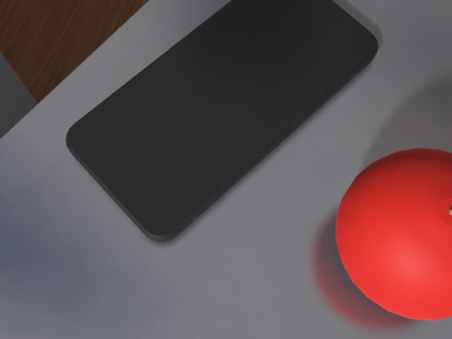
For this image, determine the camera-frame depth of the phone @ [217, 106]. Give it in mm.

256 mm from the camera.

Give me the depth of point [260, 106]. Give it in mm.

Point [260, 106] sits about 256 mm away.

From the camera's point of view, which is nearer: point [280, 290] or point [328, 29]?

point [280, 290]

